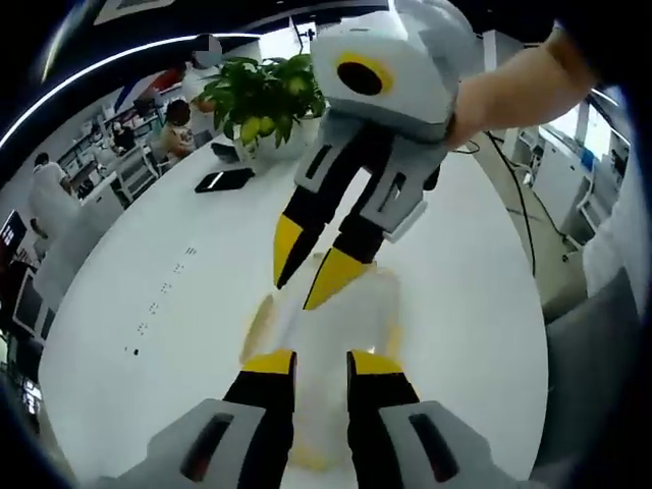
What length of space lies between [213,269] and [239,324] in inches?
4.51

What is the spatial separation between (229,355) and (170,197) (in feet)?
1.861

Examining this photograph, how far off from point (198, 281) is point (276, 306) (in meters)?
0.146

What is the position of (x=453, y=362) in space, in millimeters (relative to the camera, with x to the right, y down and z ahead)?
(143, 119, 180)

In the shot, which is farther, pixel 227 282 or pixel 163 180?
pixel 163 180

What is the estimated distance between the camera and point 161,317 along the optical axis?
0.256m

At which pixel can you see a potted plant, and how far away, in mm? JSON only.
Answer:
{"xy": [261, 93], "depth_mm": 367}

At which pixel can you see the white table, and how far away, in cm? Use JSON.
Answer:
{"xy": [154, 307], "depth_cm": 27.0}

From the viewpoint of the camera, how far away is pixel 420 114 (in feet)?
0.256

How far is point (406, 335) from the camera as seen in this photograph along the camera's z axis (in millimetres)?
213

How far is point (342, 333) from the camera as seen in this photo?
226 millimetres

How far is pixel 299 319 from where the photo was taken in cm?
24.3

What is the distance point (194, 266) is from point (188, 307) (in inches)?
3.19

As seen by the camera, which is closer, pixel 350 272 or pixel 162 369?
pixel 350 272

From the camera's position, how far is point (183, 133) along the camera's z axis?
155.2 centimetres

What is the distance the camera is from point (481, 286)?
234mm

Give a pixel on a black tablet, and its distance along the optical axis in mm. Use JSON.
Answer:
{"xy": [224, 180], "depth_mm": 503}

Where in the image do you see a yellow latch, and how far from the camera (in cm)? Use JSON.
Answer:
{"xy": [255, 328], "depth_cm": 23.8}

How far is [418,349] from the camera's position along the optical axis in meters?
0.200

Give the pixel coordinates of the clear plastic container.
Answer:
[326, 327]

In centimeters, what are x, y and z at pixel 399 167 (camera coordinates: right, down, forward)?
(4.4, -4.9, 11.1)

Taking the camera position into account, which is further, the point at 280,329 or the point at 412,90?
the point at 280,329
